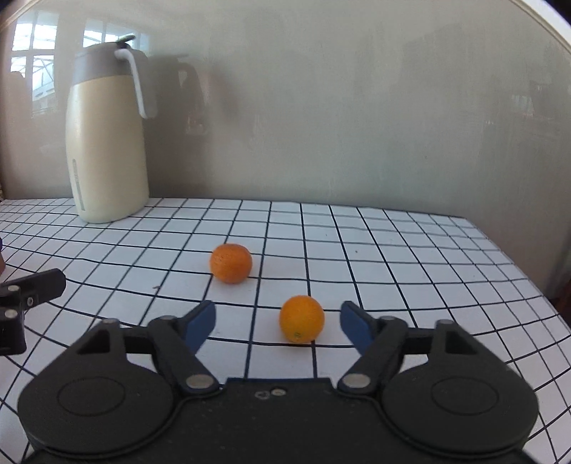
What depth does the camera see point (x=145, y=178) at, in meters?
0.377 meters
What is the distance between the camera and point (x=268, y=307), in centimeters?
22.3 centimeters
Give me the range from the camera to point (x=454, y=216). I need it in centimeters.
43.5 centimeters
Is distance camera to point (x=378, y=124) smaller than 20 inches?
Yes
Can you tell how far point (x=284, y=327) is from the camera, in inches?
7.1 inches
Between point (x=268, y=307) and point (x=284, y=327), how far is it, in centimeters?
4.5 centimeters
